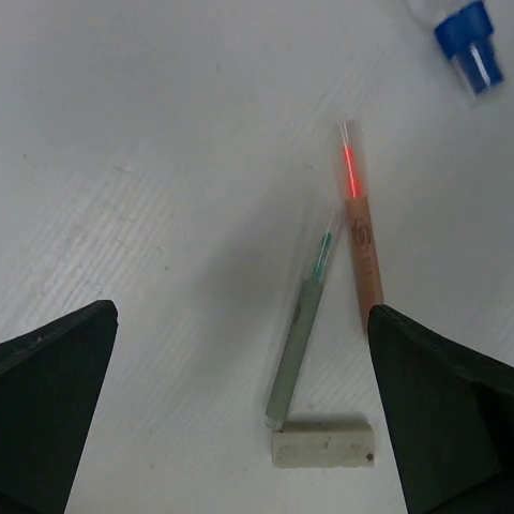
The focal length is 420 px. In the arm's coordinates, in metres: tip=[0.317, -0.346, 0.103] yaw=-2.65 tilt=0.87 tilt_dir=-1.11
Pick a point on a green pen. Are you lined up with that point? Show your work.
Green pen: at (299, 333)
Spot straight below the gripper: (239, 294)
Offset right in the picture: about 0.031 m
Offset up in the picture: about -0.020 m
Picture right, in the arm's axes = (cos(yaw), sin(yaw)) = (cos(-2.65), sin(-2.65)) = (-0.882, -0.472)
Picture up, in the arm's axes = (-sin(yaw), cos(yaw)) = (0.472, -0.882)
Move = offset right * picture right + offset up * picture up = 0.031 * (-0.882, -0.472) + (-0.020) * (0.472, -0.882) = (-0.037, 0.003) m
Goal = tip + move = (0.317, -0.346) + (-0.037, 0.003) = (0.280, -0.343) m
Distance to move = sqrt((-0.037)^2 + 0.003^2) = 0.037 m
Lined up (within 0.02 m)? 0.037 >= 0.02, so no
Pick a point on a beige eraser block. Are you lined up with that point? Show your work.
Beige eraser block: at (323, 441)
Spot straight below the gripper: (239, 294)
Offset right in the picture: about 0.045 m
Offset up in the picture: about -0.079 m
Picture right, in the arm's axes = (cos(yaw), sin(yaw)) = (cos(-2.65), sin(-2.65)) = (-0.882, -0.472)
Picture up, in the arm's axes = (-sin(yaw), cos(yaw)) = (0.472, -0.882)
Move = offset right * picture right + offset up * picture up = 0.045 * (-0.882, -0.472) + (-0.079) * (0.472, -0.882) = (-0.077, 0.048) m
Goal = tip + move = (0.317, -0.346) + (-0.077, 0.048) = (0.240, -0.298) m
Distance to move = sqrt((-0.077)^2 + 0.048^2) = 0.091 m
Lined up (within 0.02 m)? 0.091 >= 0.02, so no
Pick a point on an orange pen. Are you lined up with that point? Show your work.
Orange pen: at (361, 252)
Spot straight below the gripper: (239, 294)
Offset right in the picture: about 0.063 m
Offset up in the picture: about 0.022 m
Picture right, in the arm's axes = (cos(yaw), sin(yaw)) = (cos(-2.65), sin(-2.65)) = (-0.882, -0.472)
Picture up, in the arm's axes = (-sin(yaw), cos(yaw)) = (0.472, -0.882)
Move = offset right * picture right + offset up * picture up = 0.063 * (-0.882, -0.472) + 0.022 * (0.472, -0.882) = (-0.045, -0.049) m
Goal = tip + move = (0.317, -0.346) + (-0.045, -0.049) = (0.272, -0.395) m
Distance to move = sqrt((-0.045)^2 + (-0.049)^2) = 0.067 m
Lined up (within 0.02 m)? 0.067 >= 0.02, so no
